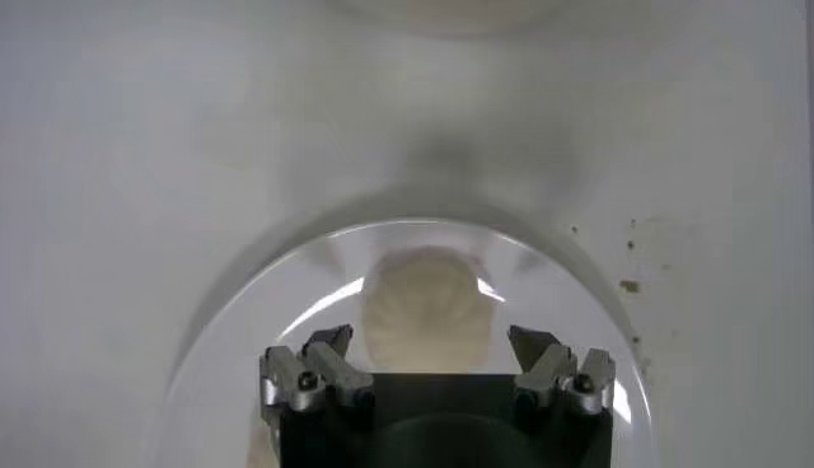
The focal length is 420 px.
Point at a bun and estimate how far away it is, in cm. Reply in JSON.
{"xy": [424, 309], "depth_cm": 27.2}
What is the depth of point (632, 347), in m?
0.297
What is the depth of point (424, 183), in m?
0.288
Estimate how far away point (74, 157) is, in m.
0.267
